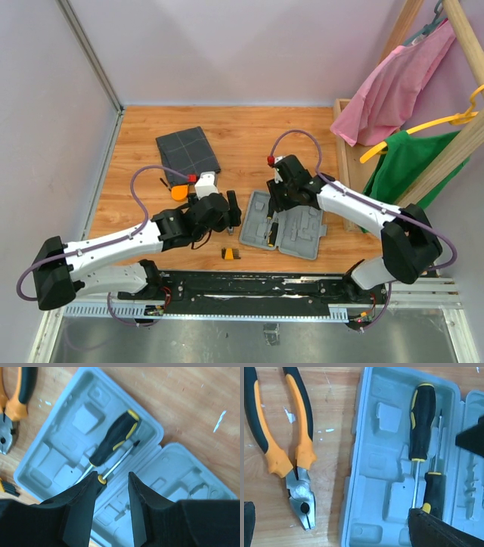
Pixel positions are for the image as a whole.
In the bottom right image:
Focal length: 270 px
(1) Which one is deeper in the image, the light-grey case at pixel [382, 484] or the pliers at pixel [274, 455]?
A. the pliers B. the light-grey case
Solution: B
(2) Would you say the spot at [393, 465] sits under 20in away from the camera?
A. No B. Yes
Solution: B
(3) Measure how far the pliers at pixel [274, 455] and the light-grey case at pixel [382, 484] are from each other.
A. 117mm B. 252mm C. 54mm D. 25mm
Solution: A
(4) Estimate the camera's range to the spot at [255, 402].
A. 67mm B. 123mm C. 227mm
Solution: C
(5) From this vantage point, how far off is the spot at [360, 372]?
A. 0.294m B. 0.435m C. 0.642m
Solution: A
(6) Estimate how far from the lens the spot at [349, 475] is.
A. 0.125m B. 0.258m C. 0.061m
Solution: B
